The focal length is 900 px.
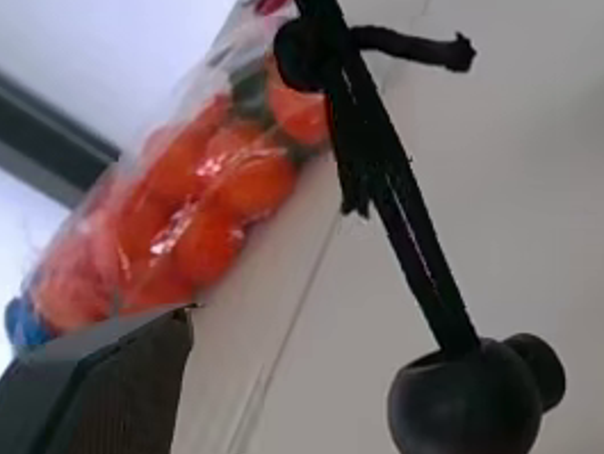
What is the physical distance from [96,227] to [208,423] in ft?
0.44

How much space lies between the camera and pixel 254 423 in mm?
315

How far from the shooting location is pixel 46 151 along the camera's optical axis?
0.96 metres

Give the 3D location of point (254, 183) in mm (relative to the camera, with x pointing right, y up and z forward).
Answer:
(-20, 19, 405)

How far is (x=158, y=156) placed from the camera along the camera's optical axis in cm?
43.4

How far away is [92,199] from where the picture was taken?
47.2cm

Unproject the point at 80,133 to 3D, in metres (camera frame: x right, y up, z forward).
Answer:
(-0.229, 0.097, 0.982)

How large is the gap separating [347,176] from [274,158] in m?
0.29

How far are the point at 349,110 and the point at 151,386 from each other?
0.04 metres

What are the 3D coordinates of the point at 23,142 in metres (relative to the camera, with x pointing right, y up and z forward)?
(-0.279, 0.085, 0.957)

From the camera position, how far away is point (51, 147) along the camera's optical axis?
96.8 cm

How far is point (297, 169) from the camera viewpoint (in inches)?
16.25

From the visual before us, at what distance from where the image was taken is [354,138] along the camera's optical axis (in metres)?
0.11

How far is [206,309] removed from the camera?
0.43 m

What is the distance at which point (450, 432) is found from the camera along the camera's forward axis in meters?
0.10
